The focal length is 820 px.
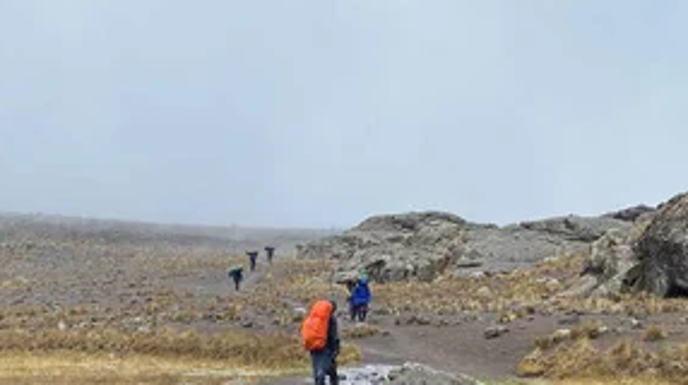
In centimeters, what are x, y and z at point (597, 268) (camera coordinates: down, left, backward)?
(420, -1383, -4467)

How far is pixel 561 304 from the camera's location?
36.2m

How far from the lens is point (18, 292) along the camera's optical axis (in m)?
60.6

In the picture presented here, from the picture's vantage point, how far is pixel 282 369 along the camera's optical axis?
28.3m

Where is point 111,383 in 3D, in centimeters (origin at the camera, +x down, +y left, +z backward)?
(550, 667, -2302)

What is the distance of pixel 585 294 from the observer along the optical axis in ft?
135

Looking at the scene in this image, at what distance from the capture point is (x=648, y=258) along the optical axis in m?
38.8

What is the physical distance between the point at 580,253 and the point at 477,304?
2200cm

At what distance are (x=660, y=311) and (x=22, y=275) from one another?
2388 inches

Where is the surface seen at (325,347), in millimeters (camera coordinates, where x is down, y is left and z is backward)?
(3660, 427, -18972)

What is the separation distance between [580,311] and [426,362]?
8.52 meters

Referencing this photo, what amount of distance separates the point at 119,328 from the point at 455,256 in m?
34.8

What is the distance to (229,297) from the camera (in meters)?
51.9

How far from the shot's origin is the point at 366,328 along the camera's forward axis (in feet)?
113

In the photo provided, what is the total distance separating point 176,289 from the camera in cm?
6045

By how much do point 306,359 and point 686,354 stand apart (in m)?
12.9

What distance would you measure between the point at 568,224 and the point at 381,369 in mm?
55491

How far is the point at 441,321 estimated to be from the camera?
35.9 m
